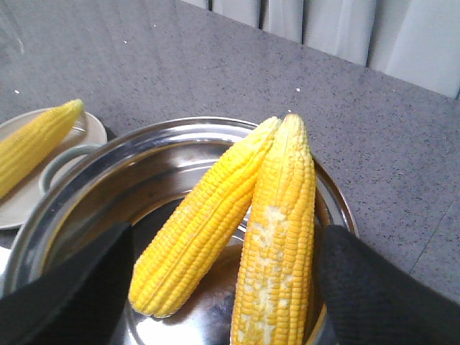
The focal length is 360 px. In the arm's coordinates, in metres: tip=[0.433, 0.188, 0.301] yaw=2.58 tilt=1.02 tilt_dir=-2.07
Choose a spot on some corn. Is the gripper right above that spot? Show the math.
Corn: pixel (269, 315)
Going straight down, the gripper lands at: (247, 341)
Gap right in the image: about 0.015 m
Gap up in the image: about 0.013 m
Image right, in the arm's axes = (cos(yaw), sin(yaw)) = (cos(2.58), sin(2.58)) = (-0.846, 0.533)
Image up, in the arm's axes = (-sin(yaw), cos(yaw)) = (-0.533, -0.846)
Move = gap right * image right + gap up * image up = 0.015 * (-0.846, 0.533) + 0.013 * (-0.533, -0.846) = (-0.020, -0.003) m
Target = tip + move = (0.433, 0.188) + (-0.020, -0.003) = (0.413, 0.185) m
Length of the move = sqrt((-0.020)^2 + (-0.003)^2) = 0.02022 m
Lined up (within 0.02 m)? 0.02022 >= 0.02, so no
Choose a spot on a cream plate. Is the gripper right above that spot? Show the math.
Cream plate: pixel (19, 201)
Going straight down, the gripper lands at: (247, 341)
Gap right in the image: about -0.283 m
Gap up in the image: about 0.181 m
Image right, in the arm's axes = (cos(yaw), sin(yaw)) = (cos(2.58), sin(2.58)) = (-0.846, 0.533)
Image up, in the arm's axes = (-sin(yaw), cos(yaw)) = (-0.533, -0.846)
Move = gap right * image right + gap up * image up = -0.283 * (-0.846, 0.533) + 0.181 * (-0.533, -0.846) = (0.143, -0.304) m
Target = tip + move = (0.433, 0.188) + (0.143, -0.304) = (0.576, -0.116) m
Length of the move = sqrt(0.143^2 + (-0.304)^2) = 0.336 m
Lined up (within 0.02 m)? 0.336 >= 0.02, so no
